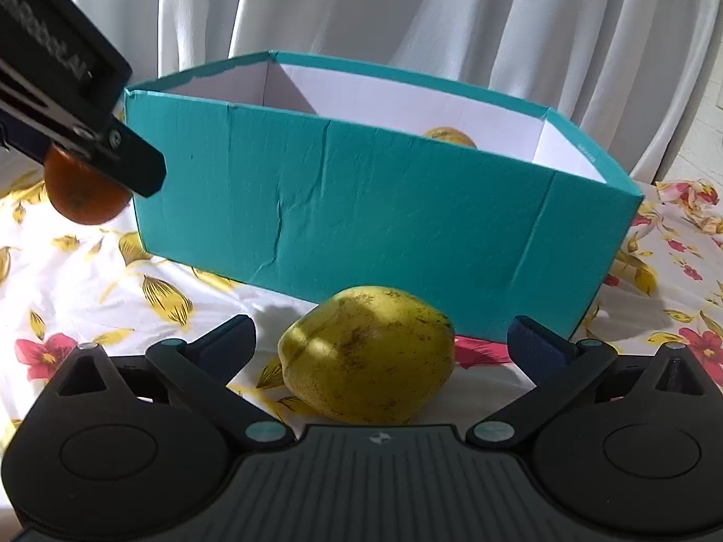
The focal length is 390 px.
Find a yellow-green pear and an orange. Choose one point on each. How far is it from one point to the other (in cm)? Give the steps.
Yellow-green pear: at (366, 354), depth ~ 13.1 cm
Orange: at (81, 192), depth ~ 10.8 cm
Gap across the image ~ 11.7 cm
Depth gap = 13.1 - 10.8 = 2.3 cm
Total distance = sqrt(gap across the image**2 + depth gap**2) = sqrt(11.7**2 + 2.3**2) = 11.9 cm
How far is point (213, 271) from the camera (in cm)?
22.1
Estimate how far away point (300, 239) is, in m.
0.196
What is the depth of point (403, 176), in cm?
17.0
